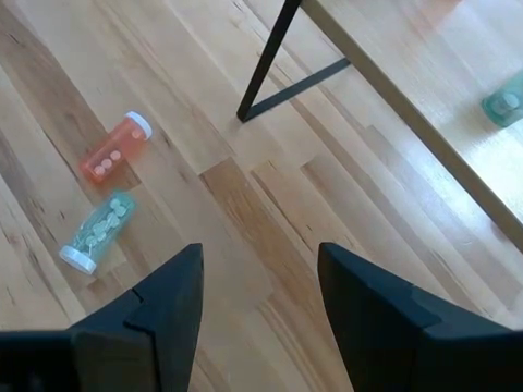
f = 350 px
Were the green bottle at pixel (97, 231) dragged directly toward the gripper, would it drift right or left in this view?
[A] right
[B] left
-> [A] right
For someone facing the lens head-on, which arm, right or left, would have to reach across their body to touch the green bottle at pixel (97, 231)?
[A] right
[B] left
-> [B] left
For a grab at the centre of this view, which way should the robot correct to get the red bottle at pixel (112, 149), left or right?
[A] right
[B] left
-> [B] left
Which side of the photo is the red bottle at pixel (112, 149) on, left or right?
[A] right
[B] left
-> [B] left
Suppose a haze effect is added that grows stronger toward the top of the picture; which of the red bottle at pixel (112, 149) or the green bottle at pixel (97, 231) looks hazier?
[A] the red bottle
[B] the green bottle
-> [A] the red bottle
